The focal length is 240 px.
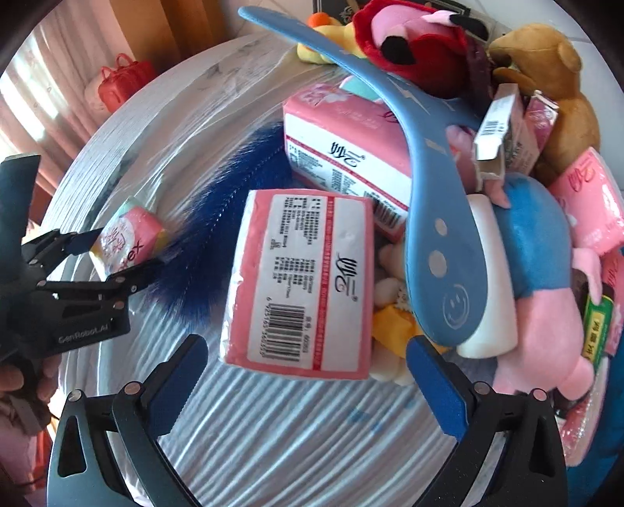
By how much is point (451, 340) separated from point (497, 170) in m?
0.11

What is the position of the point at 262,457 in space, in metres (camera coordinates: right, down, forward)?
(-0.034, 0.147, 0.140)

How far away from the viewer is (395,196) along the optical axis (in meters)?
0.14

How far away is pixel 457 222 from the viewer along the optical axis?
0.10 meters

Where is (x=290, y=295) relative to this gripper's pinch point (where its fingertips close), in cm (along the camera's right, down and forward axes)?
(-1.0, -2.0, 0.3)

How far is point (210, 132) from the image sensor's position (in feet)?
0.79

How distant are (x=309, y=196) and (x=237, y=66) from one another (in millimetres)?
393

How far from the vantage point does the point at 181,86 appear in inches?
12.63

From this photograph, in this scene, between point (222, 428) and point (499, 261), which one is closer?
point (499, 261)

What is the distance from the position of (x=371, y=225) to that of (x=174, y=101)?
377 millimetres

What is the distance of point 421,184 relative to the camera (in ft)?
0.31

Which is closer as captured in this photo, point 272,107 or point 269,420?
point 269,420

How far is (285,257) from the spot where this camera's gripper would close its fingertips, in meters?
0.04

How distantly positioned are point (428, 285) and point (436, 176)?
0.180 feet

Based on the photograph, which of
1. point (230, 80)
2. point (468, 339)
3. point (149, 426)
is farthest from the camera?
point (230, 80)

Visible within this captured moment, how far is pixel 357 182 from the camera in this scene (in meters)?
0.15

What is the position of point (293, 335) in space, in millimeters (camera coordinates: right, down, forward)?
(-7, 38, 125)

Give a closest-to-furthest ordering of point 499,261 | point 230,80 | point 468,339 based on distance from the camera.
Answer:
point 468,339 → point 499,261 → point 230,80

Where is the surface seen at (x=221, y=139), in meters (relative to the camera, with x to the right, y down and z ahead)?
(-0.101, -0.149, 0.243)

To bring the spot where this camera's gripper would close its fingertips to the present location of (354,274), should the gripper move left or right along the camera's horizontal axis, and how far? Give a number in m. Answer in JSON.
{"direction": "right", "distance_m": 0.026}

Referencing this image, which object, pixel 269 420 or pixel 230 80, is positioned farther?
pixel 230 80

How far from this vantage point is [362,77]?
113 mm

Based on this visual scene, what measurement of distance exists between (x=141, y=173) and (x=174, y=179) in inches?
2.76

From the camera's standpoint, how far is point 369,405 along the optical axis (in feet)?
0.49

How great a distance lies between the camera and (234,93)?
284mm

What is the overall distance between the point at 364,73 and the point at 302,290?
0.14 m

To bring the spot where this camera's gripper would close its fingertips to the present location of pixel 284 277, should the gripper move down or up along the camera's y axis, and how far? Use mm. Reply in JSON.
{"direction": "up", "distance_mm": 30}
